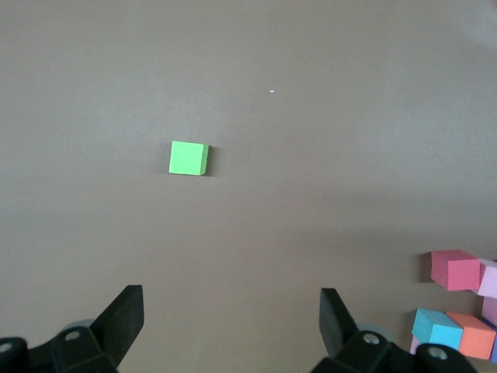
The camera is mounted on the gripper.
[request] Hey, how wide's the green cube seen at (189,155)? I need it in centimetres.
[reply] 6.5 centimeters
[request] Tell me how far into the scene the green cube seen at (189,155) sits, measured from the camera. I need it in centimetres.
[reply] 56.3 centimeters
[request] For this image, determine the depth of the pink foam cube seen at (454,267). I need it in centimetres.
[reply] 56.4 centimeters
